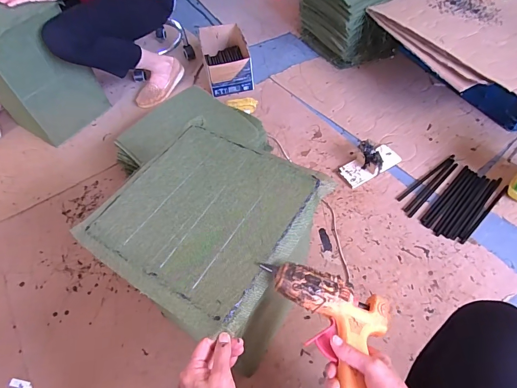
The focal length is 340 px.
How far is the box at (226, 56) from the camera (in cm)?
139.6
